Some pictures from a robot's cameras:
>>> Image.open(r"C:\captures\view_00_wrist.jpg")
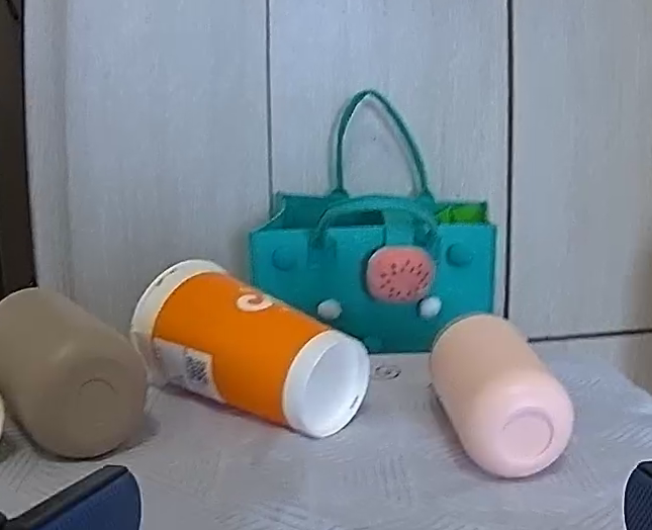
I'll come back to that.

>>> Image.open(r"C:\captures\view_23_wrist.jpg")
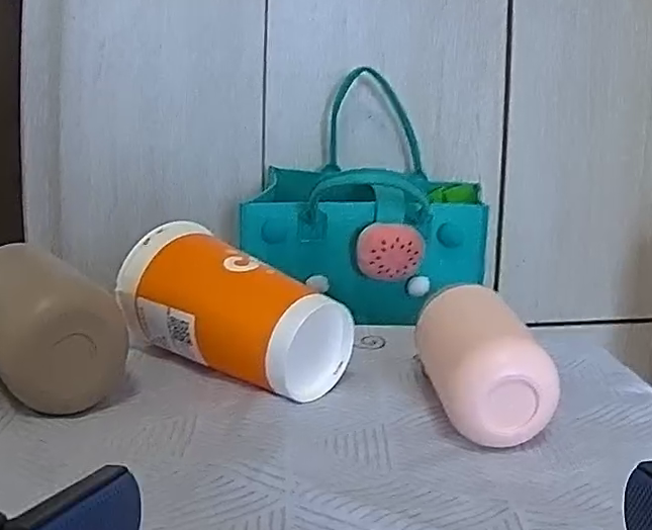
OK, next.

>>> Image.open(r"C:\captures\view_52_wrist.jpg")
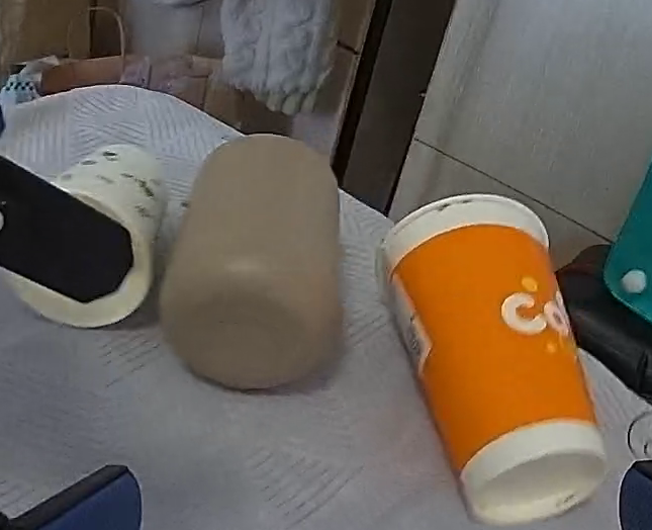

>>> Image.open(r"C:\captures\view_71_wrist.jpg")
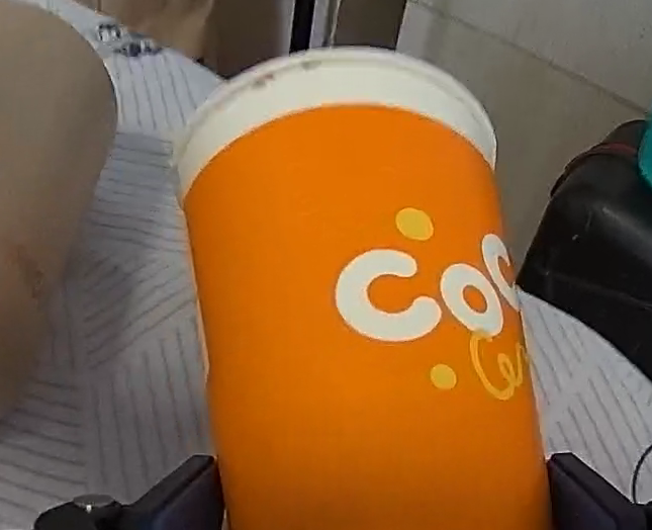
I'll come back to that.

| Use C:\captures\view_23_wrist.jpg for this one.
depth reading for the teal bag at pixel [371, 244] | 837 mm |
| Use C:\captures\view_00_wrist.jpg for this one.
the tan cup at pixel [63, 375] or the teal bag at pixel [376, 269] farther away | the teal bag |
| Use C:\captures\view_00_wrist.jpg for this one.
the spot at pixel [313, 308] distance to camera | 878 mm |
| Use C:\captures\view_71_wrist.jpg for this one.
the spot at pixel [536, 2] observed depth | 703 mm |
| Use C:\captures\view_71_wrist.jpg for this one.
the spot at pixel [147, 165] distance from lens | 256 mm |
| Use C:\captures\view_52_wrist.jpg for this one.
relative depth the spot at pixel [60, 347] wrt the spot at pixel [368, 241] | -118 mm |
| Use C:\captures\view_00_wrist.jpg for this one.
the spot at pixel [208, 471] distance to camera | 364 mm |
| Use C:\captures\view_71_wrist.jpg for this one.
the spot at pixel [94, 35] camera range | 308 mm |
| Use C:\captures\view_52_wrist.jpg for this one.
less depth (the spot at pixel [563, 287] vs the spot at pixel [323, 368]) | the spot at pixel [323, 368] |
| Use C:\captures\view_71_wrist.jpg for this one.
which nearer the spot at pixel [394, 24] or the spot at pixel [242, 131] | the spot at pixel [242, 131] |
